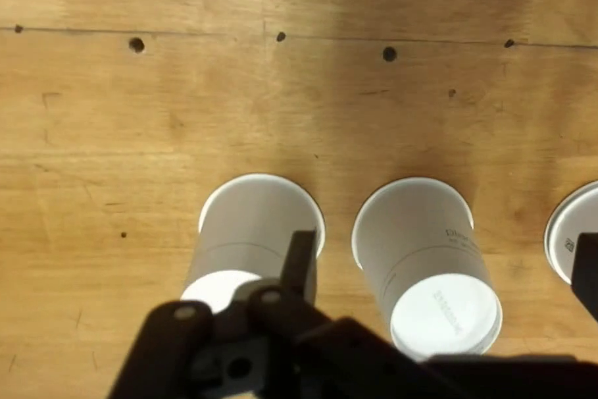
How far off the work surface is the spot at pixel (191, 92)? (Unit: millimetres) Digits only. 0
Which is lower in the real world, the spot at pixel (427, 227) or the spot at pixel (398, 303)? spot at pixel (427, 227)
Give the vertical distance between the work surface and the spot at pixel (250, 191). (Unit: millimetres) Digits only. 18
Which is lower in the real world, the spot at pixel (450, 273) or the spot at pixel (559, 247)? spot at pixel (559, 247)
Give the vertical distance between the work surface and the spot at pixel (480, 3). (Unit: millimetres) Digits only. 0
